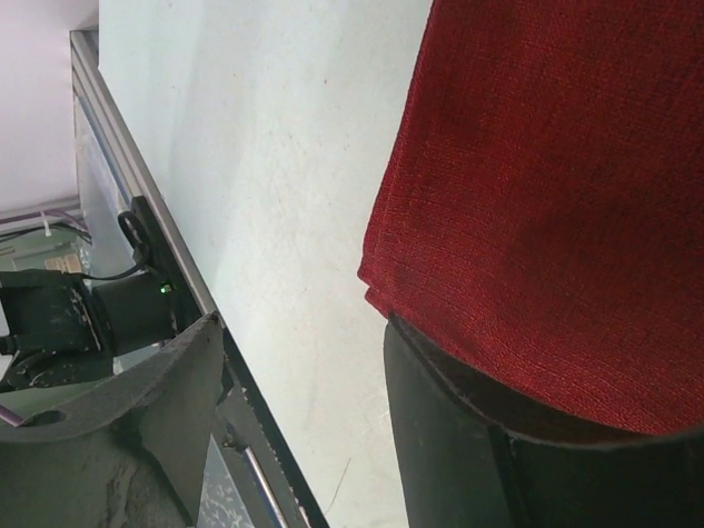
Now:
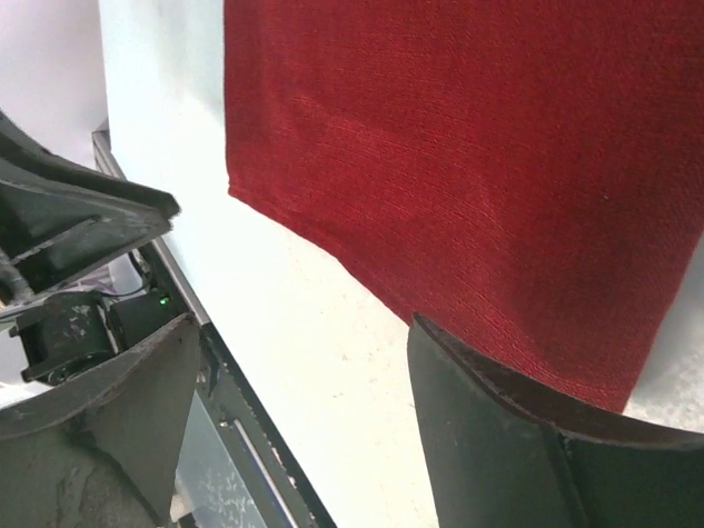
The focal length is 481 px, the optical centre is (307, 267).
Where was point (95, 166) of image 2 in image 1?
[71, 75]
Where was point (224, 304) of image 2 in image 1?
[258, 331]
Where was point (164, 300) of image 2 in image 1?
[164, 288]
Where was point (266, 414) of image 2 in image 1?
[298, 470]
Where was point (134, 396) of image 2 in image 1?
on the gripper
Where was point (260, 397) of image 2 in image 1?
[294, 451]
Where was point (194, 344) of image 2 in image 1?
on the gripper
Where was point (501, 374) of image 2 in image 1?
on the gripper
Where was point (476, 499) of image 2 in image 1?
on the gripper
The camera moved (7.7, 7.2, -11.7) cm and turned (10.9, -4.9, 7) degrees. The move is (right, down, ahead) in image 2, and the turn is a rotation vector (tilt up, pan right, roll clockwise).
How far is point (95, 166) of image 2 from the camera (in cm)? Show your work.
Same point in image 1: (71, 75)
Lens distortion: small
With the camera's turn undone = (71, 75) rotated by (-10.9, 4.9, -7) degrees = (116, 204)
Shift in y = 204 - 166 = 38 px
Pixels from centre = 204 - 267 = -63 px
Depth = (focal length * move down - pixels from centre * move ahead) / shift = (481 * 7.2 - (-63) * (-11.7)) / 38 = (3463.2 - 737.1) / 38 = 2726.1 / 38 = 71.7 cm
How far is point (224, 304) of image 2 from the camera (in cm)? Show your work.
Same point in image 1: (258, 331)
Lens distortion: small
With the camera's turn undone = (258, 331) rotated by (-10.9, 4.9, -7) degrees = (312, 430)
Shift in y = 430 - 304 = 126 px
Pixels from centre = 430 - 267 = 163 px
Depth = (focal length * move down - pixels from centre * move ahead) / shift = (481 * 7.2 - 163 * (-11.7)) / 126 = (3463.2 - (-1907.1)) / 126 = 5370.3 / 126 = 42.6 cm
